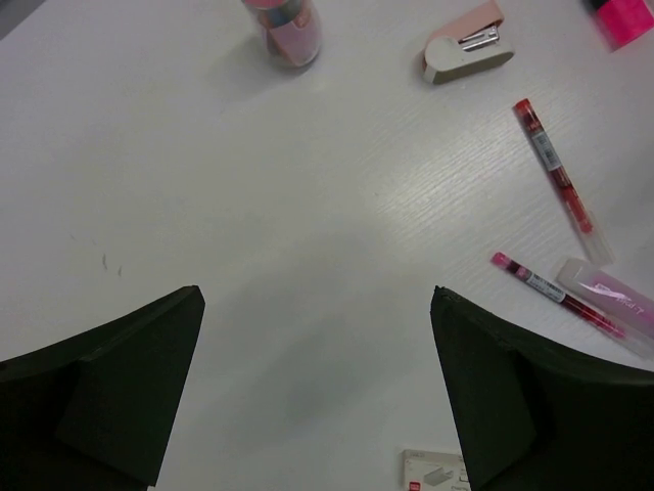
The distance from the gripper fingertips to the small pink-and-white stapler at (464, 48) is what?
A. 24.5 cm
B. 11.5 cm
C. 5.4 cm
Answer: A
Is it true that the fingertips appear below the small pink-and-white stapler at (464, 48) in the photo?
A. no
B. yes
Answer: B
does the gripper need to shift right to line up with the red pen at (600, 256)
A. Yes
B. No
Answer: A
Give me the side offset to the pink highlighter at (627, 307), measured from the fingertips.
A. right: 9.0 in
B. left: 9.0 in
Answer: A
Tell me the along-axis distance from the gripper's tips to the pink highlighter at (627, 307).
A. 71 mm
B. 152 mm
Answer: A
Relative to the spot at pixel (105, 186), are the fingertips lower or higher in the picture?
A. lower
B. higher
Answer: A
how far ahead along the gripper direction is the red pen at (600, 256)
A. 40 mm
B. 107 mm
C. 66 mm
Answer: B
